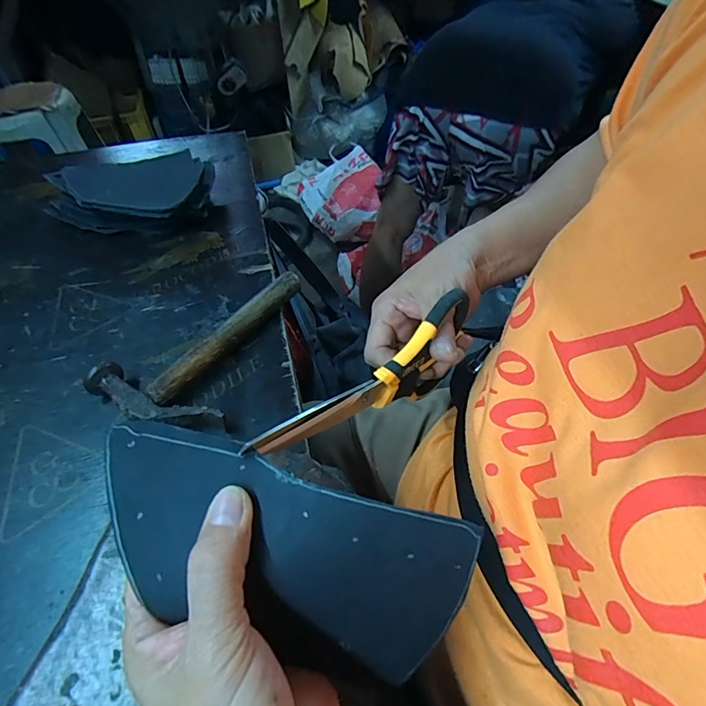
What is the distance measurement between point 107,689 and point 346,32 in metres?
1.849

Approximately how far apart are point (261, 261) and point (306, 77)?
60.96 inches

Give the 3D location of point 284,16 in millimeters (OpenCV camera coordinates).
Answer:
(-234, -1156, 1475)

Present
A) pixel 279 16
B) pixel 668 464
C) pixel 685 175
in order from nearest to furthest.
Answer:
pixel 668 464, pixel 685 175, pixel 279 16

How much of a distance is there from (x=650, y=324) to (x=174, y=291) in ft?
1.284

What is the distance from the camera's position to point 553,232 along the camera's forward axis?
1.144 feet

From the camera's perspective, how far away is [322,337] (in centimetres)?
86.7

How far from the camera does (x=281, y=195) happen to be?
1735 mm

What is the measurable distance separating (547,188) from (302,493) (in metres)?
0.323

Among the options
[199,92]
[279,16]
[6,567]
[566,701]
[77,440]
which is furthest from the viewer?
[199,92]

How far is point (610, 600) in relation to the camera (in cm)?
14.4

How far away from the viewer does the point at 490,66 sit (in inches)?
31.60

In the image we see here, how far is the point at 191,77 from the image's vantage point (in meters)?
1.770

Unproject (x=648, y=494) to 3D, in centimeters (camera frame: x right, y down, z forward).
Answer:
(9.6, 4.6, 14.0)

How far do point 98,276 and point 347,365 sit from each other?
0.564 metres

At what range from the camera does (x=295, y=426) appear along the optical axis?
0.213 meters

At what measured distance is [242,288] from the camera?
422 mm

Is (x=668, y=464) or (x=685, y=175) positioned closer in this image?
(x=668, y=464)

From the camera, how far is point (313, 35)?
154.0 centimetres

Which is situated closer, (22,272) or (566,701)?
(566,701)

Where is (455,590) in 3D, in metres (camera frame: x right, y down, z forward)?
(0.044, 0.103, 0.185)

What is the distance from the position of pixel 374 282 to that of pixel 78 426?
0.921 metres

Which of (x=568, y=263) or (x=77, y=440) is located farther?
(x=77, y=440)
